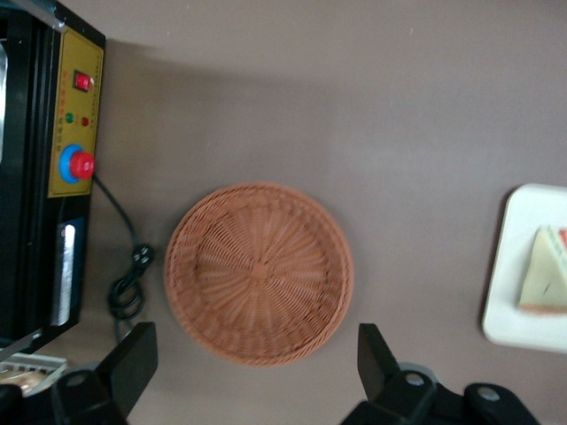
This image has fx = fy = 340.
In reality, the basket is twenty-nine centimetres wide.
